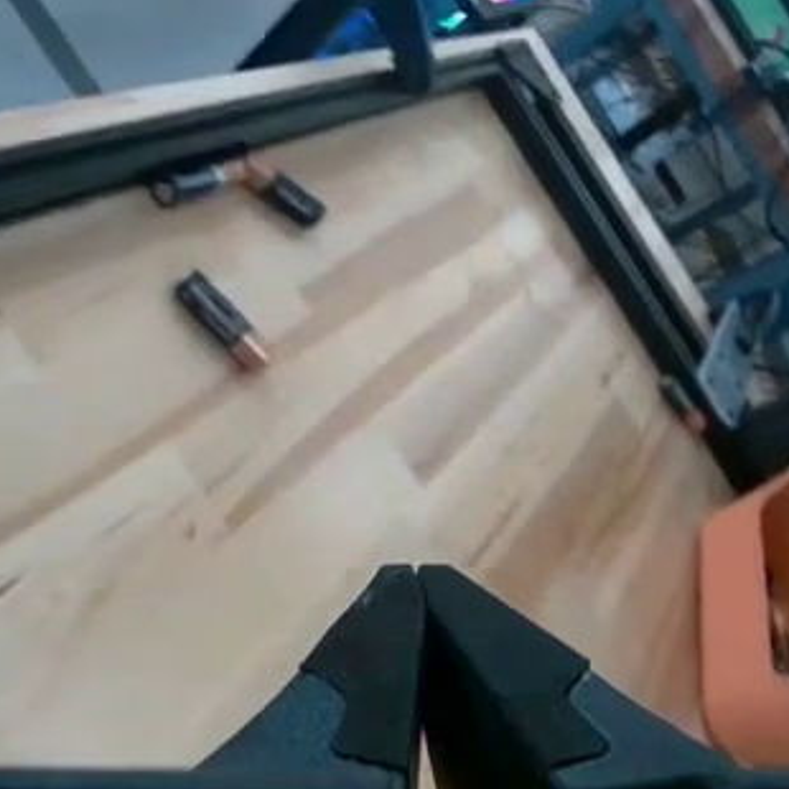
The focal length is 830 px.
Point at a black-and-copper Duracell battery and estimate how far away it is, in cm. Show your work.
Position in the image: (212, 311)
Opposite edges: (185, 281), (266, 365)
Apparent size = √((266 − 185)² + (365 − 281)²) = 117 px
Physical size ≈ 4.8 cm
Depth = focal length × physical size ÷ apparent size = 830 × 4.8 ÷ 117 = 34.1 cm
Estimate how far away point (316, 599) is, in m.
0.336
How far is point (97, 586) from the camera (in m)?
0.274
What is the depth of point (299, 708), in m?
0.066
